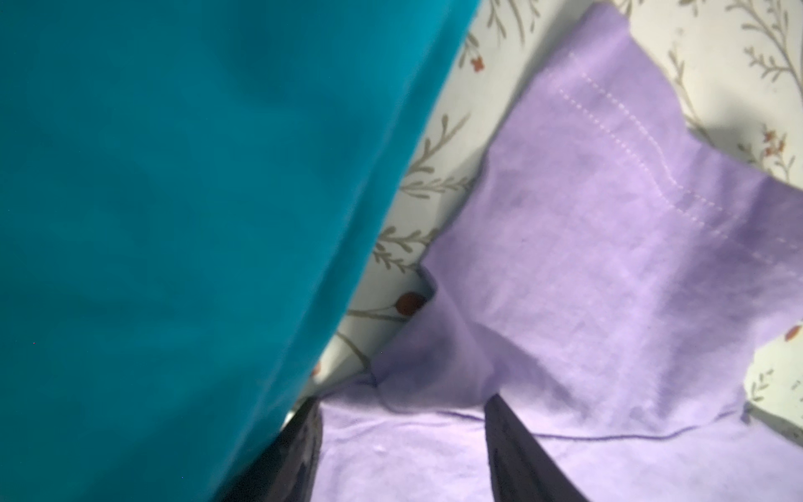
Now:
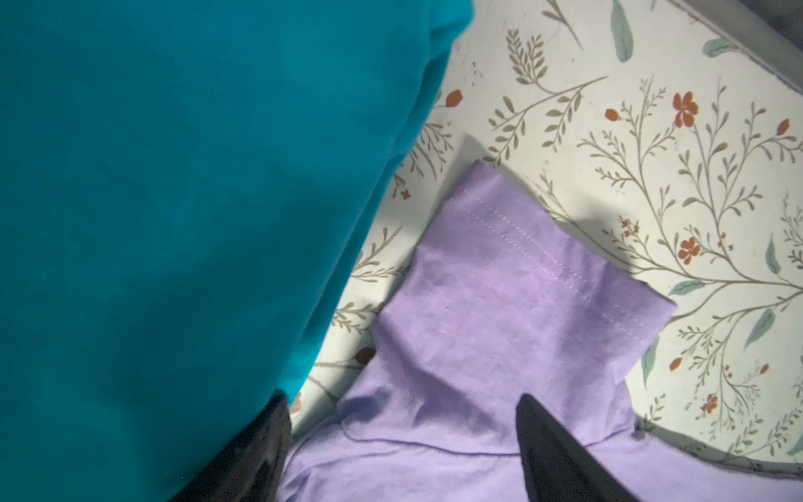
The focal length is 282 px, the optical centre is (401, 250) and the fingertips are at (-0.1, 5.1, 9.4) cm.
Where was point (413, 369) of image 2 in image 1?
[471, 324]
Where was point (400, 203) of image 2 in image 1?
[469, 78]
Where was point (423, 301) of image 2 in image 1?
[494, 227]
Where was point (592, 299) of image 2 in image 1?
[731, 234]
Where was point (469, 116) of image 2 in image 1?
out of view
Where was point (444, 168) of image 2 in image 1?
[537, 27]
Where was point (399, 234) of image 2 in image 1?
[464, 127]
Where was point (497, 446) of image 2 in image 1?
[575, 429]
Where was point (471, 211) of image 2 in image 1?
[572, 95]
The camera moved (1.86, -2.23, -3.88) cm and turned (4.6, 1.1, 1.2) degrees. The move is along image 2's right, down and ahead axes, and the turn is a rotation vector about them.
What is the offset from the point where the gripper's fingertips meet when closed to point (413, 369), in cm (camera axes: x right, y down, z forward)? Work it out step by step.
Same point in image 1: (471, 324)
Lens distortion: small
Without the rotation = (471, 324) rotated by (-4.6, -1.1, -1.2) degrees = (469, 347)
Parallax in x = 469 − 413 = 56 px
Pixels from centre = 469 − 401 = 68 px
Depth = (focal length × move right − pixels from centre × move ahead) ÷ parallax = (282 × 1.86 − 68 × (-3.88)) ÷ 56 = (524.52 − (-263.84)) ÷ 56 = 788.36 ÷ 56 = 14.1 cm
Right of the camera ≈ 0.6 cm
Down from the camera ≈ 5.6 cm
Offset = (right, down, depth) − fingertips = (0.6, 5.6, 14.1) − (-0.1, 5.1, 9.4) = (0.7, 0.5, 4.7) cm
Is that point where the fingertips would close? no
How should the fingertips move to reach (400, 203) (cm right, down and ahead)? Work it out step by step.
Same point in image 1: (469, 78)
Lens distortion: small
Without the rotation = (469, 78) rotated by (-4.6, -1.1, -1.2) degrees = (457, 107)
Parallax in y = 107 − 203 = -96 px
Pixels from centre = 107 − 250 = -143 px
Depth = (focal length × move down − pixels from centre × move ahead) ÷ parallax = (282 × (-2.23) − (-143) × (-3.88)) ÷ (-96) = (-628.86 − 554.84) ÷ (-96) = -1183.7 ÷ (-96) = 12.3 cm
Right of the camera ≈ 0.0 cm
Down from the camera ≈ -1.9 cm
Offset = (right, down, depth) − fingertips = (0.0, -1.9, 12.3) − (-0.1, 5.1, 9.4) = (0.1, -7.0, 2.9) cm
Is that point where the fingertips would close? no
